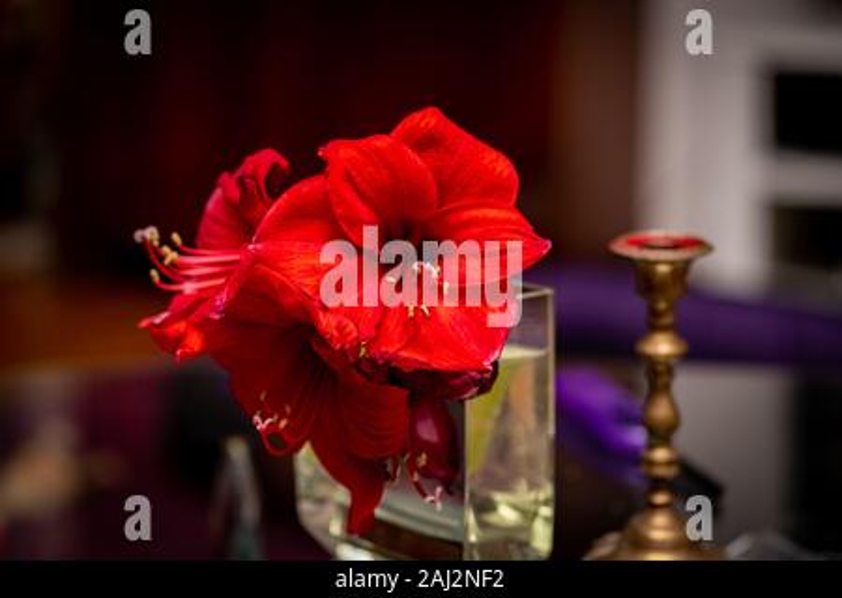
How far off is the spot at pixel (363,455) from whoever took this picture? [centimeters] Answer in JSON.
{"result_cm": 102.9}
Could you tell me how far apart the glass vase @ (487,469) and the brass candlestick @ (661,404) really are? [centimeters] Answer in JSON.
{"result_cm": 11.7}
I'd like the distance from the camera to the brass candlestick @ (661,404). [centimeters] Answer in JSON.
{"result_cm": 115.0}
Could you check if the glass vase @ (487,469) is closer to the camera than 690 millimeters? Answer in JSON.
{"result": false}
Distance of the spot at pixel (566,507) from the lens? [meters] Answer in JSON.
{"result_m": 1.359}
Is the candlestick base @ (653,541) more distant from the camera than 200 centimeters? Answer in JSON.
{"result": false}
